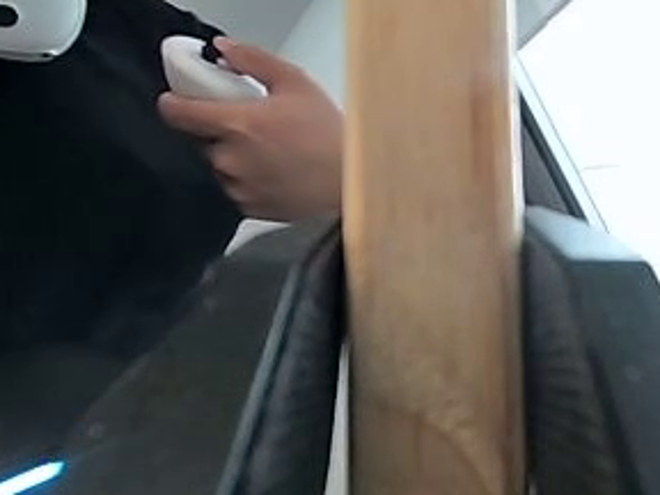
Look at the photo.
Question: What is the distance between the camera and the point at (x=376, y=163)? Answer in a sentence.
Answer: The estimated depth of the point at (x=376, y=163) from the camera is 8.7 cm.

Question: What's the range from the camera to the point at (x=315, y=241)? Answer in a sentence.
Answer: In this image, the depth of the point at (x=315, y=241) is roughly 8.7 cm.

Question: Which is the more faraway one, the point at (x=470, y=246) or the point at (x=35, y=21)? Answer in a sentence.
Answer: From the camera's viewpoint, the farther of the point at (x=470, y=246) and the point at (x=35, y=21) is the point at (x=35, y=21).

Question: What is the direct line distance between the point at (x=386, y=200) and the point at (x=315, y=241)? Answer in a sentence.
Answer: Measured point to point, the point at (x=386, y=200) and the point at (x=315, y=241) are 1.0 cm apart.

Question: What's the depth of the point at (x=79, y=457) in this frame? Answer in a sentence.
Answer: The point at (x=79, y=457) lies at roughly 6.5 cm from the camera.

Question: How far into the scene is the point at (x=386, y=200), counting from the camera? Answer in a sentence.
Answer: As far as I can tell, the point at (x=386, y=200) is 8.7 cm from the camera.

